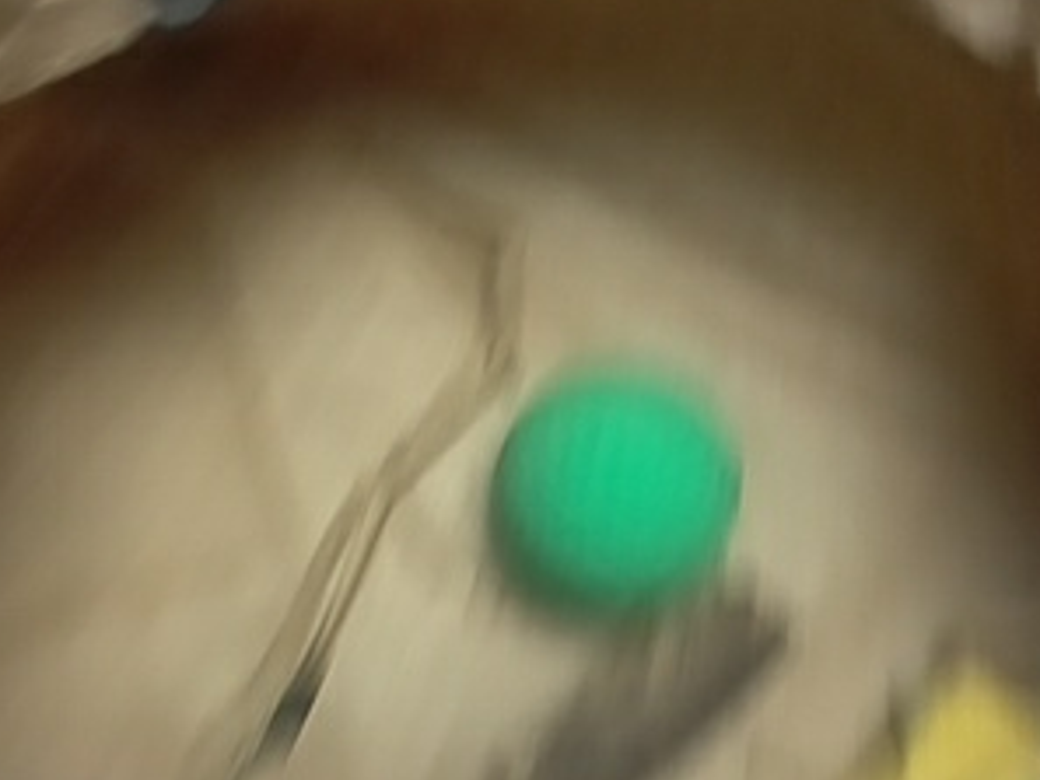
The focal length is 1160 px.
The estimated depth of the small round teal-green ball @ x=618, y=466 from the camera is 0.19 meters.
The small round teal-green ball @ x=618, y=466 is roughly 0.04 meters across.
